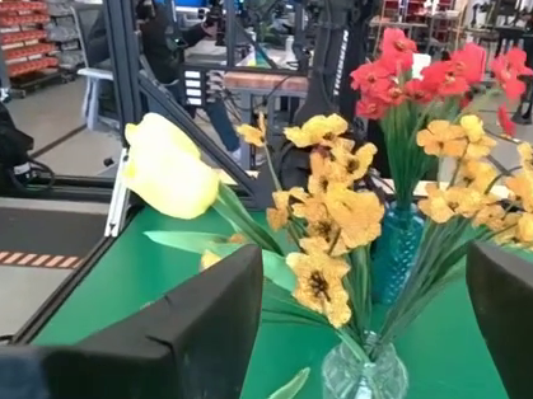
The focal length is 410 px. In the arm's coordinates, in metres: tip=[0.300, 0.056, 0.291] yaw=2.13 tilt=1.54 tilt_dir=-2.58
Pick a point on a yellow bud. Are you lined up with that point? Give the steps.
Yellow bud: at (172, 165)
Going straight down, the gripper lands: below the picture
Gap right in the picture ≈ -0.086 m
Gap up in the picture ≈ 0.104 m
Picture right, in the arm's axes = (cos(yaw), sin(yaw)) = (cos(2.13), sin(2.13)) = (-0.531, 0.848)
Picture up, in the arm's axes = (-sin(yaw), cos(yaw)) = (-0.848, -0.531)
Move = gap right * picture right + gap up * picture up = -0.086 * (-0.531, 0.848) + 0.104 * (-0.848, -0.531) = (-0.043, -0.128) m
Goal = tip + move = (0.300, 0.056) + (-0.043, -0.128) = (0.257, -0.072) m
Length of the move = sqrt((-0.043)^2 + (-0.128)^2) = 0.135 m
Lined up (within 0.02 m)? 0.135 >= 0.02, so no
